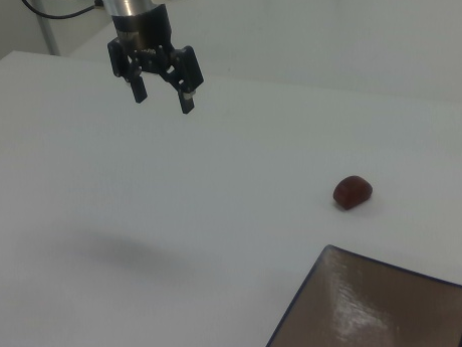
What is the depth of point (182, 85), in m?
0.86
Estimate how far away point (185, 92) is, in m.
0.86
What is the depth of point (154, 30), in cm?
81.5
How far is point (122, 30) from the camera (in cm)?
81.8
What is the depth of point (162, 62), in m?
0.85
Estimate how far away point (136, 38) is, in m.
0.82
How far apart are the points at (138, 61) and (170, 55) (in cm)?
5.3
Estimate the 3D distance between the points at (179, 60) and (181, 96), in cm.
6.3
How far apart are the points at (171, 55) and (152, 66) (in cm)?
3.4
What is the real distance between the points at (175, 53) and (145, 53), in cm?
5.1
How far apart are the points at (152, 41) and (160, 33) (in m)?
0.02
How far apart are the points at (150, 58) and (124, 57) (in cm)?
8.0
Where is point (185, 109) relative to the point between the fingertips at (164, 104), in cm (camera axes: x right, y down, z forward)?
3.3, 0.7, -3.8
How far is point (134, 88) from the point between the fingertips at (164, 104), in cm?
5.2
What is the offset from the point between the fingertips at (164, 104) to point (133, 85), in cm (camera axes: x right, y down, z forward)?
-4.7, -2.7, 0.0
